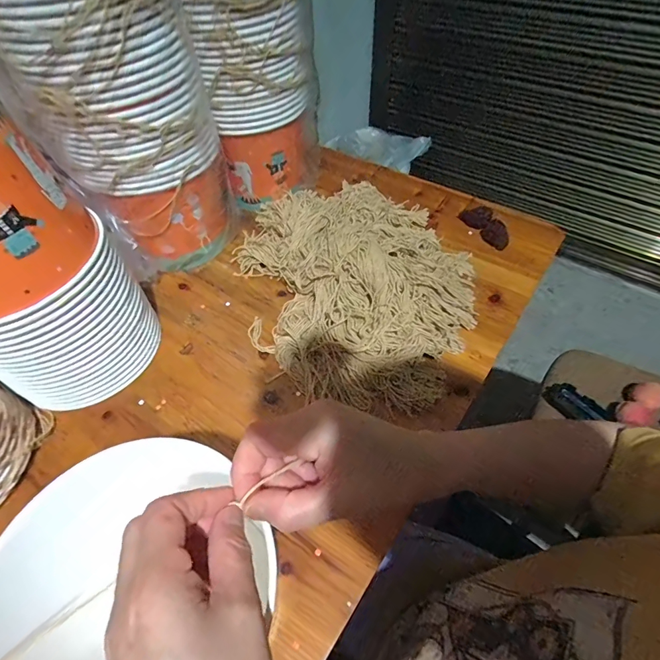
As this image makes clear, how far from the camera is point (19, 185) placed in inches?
10.90

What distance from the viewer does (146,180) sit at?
41.3 centimetres

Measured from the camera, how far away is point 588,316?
4.389 ft

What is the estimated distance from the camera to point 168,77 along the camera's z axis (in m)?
0.37

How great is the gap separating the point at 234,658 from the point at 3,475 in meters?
0.33

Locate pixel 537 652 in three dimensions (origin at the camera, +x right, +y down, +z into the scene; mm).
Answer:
(123, 191, 227)

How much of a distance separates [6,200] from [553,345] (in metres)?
1.37

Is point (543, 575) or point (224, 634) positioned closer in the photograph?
point (224, 634)

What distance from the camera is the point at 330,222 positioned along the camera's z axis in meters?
0.51

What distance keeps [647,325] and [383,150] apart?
3.536 ft

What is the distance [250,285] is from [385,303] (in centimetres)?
19.6

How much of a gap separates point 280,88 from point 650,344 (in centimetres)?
147.8

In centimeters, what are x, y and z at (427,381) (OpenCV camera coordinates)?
(10.5, 5.5, 41.3)

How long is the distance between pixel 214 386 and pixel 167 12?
0.36 metres

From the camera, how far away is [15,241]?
28.1cm

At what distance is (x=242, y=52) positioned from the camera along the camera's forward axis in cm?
42.6

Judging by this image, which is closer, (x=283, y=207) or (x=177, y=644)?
(x=177, y=644)

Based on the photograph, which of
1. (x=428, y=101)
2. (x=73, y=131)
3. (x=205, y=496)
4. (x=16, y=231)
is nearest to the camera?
(x=205, y=496)

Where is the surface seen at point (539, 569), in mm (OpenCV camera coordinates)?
(163, 186, 298)

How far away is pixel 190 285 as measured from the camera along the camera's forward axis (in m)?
0.52

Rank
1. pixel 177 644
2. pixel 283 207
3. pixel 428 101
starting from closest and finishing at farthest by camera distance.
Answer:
pixel 177 644 → pixel 283 207 → pixel 428 101

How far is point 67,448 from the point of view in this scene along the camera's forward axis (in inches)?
15.21

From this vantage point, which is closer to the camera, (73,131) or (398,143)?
(73,131)
